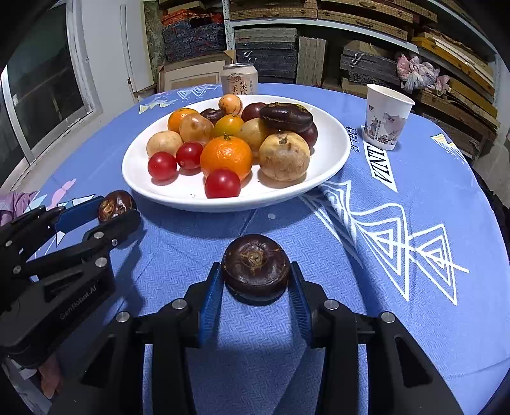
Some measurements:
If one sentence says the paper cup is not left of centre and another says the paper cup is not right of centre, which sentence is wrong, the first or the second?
the second
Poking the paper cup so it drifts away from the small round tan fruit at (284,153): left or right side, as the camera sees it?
left
